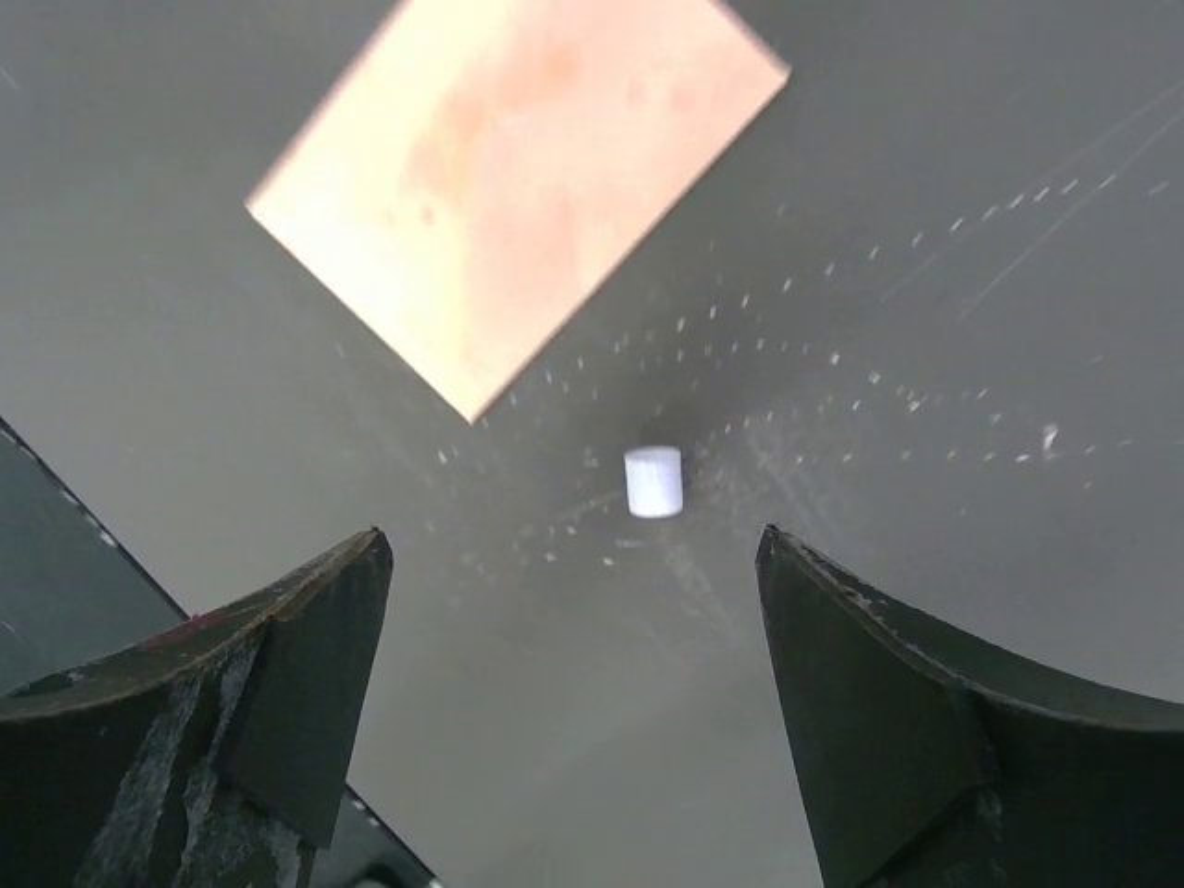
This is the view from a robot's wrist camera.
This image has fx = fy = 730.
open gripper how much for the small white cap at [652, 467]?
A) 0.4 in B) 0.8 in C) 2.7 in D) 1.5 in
B
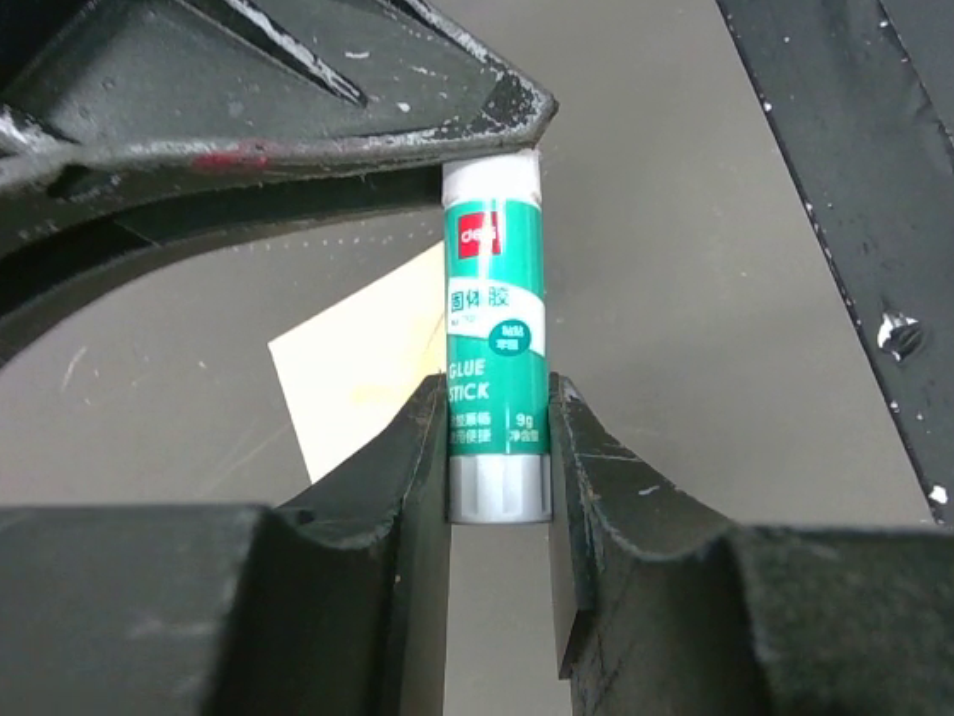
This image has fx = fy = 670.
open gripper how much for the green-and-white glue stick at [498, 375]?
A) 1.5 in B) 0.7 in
B
